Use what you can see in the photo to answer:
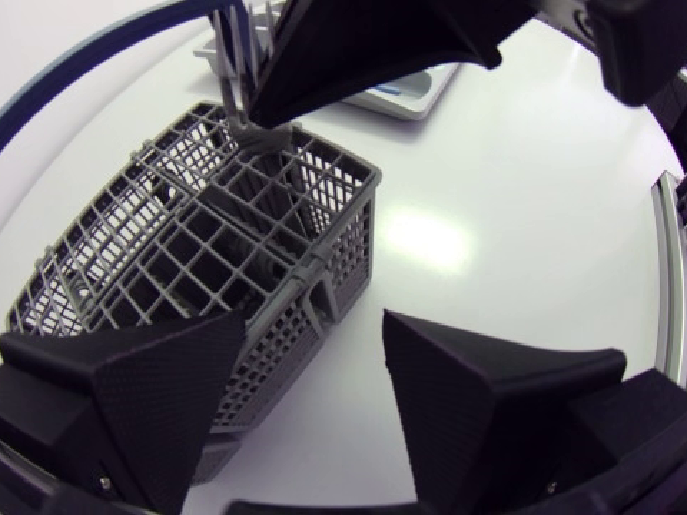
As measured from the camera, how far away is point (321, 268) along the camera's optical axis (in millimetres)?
139

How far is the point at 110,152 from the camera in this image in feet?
1.204

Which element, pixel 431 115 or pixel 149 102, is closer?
pixel 431 115

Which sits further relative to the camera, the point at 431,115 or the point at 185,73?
the point at 185,73

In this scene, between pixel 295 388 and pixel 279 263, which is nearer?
pixel 279 263

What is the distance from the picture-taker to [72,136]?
415 mm

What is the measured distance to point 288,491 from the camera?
0.182m

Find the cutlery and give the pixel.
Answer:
(232,65)

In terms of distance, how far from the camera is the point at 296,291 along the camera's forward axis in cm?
13.3

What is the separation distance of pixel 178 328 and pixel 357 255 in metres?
0.128

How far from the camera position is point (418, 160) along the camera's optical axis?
308 mm

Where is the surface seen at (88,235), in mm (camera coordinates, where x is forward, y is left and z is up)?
(148, 150, 10)

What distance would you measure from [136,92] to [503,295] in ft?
2.081

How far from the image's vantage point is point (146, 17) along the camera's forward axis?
71 mm

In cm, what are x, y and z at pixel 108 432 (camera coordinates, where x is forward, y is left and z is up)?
(3.6, 3.7, -2.9)

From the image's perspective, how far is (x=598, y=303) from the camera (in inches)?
8.84

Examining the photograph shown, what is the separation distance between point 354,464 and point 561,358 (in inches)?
7.49

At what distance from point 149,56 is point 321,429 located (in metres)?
0.711
